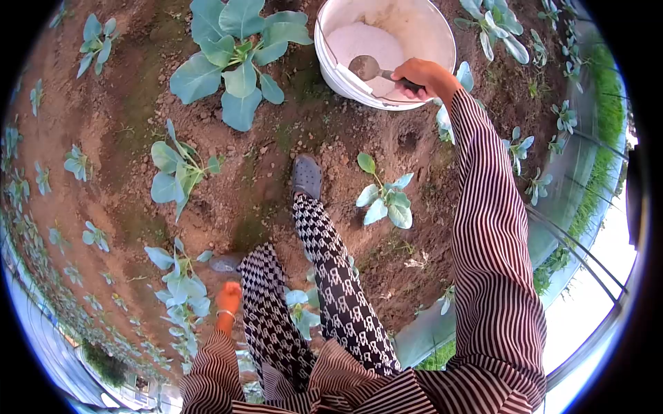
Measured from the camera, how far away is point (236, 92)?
0.39 metres

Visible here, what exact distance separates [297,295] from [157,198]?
76.6cm

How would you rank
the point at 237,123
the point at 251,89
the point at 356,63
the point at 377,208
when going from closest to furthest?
the point at 251,89 < the point at 356,63 < the point at 237,123 < the point at 377,208

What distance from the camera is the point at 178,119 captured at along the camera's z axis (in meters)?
0.57

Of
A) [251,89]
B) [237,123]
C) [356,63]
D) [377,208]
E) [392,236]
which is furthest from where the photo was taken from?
[392,236]

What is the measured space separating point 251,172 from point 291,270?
1.696ft

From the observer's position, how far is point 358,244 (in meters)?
0.98

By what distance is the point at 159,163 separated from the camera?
487mm

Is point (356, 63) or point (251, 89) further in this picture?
point (356, 63)

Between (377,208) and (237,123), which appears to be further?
(377,208)

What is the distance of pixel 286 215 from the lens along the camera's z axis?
92.5 centimetres

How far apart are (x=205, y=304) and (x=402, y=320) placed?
1.59 meters

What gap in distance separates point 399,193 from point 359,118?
305 millimetres

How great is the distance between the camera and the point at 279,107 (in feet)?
2.13

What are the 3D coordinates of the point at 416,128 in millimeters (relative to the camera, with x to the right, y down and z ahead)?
(386, -274, 747)

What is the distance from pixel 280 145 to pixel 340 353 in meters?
0.68

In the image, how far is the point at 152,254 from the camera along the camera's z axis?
2.138 feet

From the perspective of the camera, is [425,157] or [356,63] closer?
[356,63]

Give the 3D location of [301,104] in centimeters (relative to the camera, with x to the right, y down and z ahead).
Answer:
(-6.2, -32.6, 69.0)

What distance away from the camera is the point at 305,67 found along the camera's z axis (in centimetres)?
59.9

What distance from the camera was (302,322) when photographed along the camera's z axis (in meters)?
1.01

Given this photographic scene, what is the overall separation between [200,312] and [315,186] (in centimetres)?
93.5

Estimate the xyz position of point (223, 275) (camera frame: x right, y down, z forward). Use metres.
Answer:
(-0.521, 0.424, 1.007)
